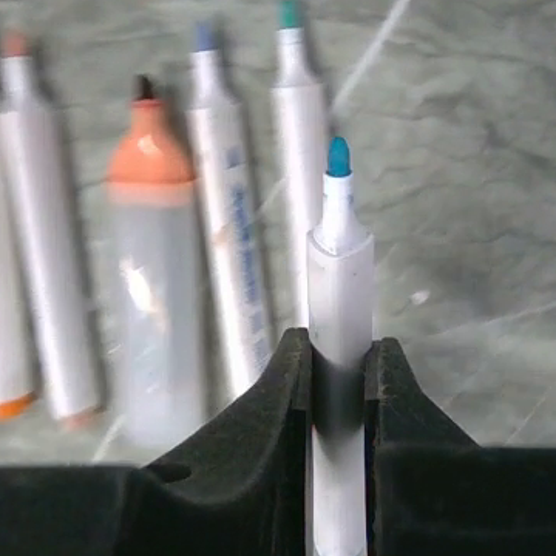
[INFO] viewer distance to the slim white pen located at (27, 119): 17 cm
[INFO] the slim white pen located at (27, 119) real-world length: 11 cm
